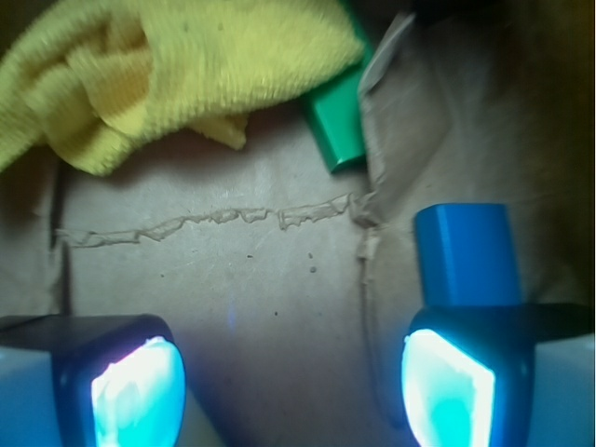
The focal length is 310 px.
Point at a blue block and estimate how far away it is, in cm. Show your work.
Location: (467, 251)
Edges: (419, 261), (513, 250)
Size in pixels = sqrt((513 - 419)^2 + (261 - 250)^2) = 95 px
Real size ≈ 3.2 cm
Depth = focal length * real size / size in pixels = 310 * 3.2 / 95 = 10.4 cm
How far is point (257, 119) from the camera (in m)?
0.118
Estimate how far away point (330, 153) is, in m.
0.110
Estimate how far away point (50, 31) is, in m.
0.076
